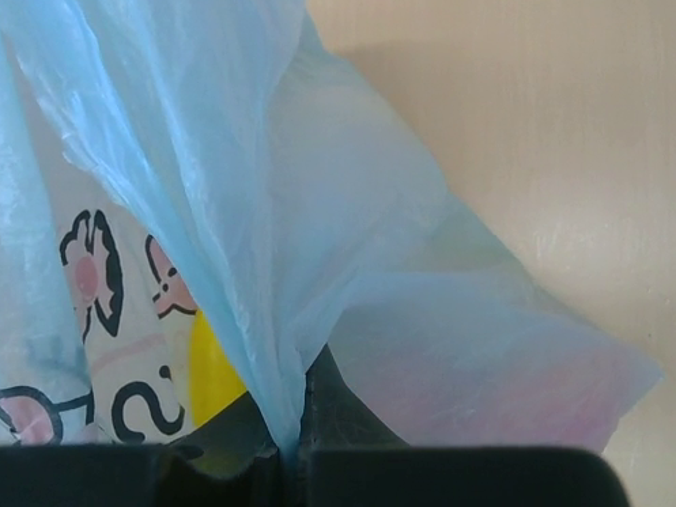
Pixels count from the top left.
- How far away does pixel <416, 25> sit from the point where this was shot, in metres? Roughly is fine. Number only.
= 0.35
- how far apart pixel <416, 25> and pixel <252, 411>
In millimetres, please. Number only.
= 312
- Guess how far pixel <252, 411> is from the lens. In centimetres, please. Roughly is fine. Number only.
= 9
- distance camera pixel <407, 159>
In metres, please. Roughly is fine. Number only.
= 0.34
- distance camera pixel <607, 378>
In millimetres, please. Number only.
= 302
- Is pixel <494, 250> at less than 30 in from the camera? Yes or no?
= yes
